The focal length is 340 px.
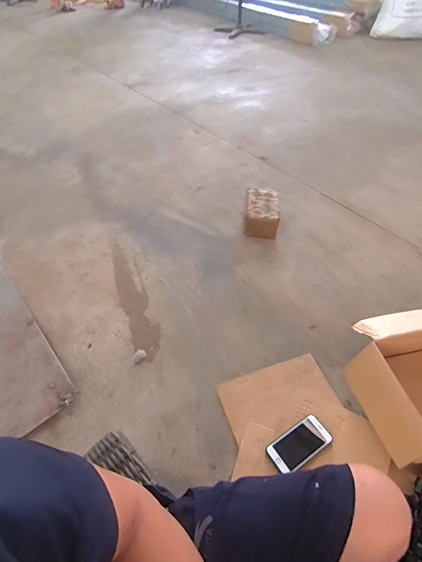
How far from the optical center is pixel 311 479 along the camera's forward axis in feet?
1.50

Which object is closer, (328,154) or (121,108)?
(328,154)

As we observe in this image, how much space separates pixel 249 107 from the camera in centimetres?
224.3

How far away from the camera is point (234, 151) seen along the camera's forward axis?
180.9 centimetres

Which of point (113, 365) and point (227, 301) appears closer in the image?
point (113, 365)

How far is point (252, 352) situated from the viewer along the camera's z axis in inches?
38.62

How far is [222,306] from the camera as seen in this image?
43.52 inches

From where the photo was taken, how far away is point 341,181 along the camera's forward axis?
1.63 m

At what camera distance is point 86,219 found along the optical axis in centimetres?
139.6

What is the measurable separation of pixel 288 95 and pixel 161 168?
1.36 m

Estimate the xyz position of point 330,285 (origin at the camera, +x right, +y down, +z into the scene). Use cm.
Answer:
(42.2, 1.4, 118.5)

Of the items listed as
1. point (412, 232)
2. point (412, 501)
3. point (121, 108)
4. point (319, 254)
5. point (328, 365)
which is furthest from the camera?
point (121, 108)

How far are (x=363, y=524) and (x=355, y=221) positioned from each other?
1.26 meters

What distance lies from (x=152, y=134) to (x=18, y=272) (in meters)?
1.13

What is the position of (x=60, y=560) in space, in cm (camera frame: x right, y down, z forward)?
(-8.6, 16.0, 19.2)

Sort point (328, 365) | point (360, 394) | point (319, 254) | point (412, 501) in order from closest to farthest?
point (412, 501) → point (360, 394) → point (328, 365) → point (319, 254)

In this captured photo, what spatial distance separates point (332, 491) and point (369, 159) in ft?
5.72

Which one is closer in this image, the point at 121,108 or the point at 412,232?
the point at 412,232

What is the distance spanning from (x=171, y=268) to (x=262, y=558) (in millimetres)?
917

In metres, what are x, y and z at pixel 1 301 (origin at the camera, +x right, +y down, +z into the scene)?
(-0.718, 0.072, 1.149)

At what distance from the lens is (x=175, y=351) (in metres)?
0.99

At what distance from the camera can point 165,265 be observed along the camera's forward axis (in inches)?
48.50

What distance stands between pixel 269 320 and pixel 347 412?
338mm
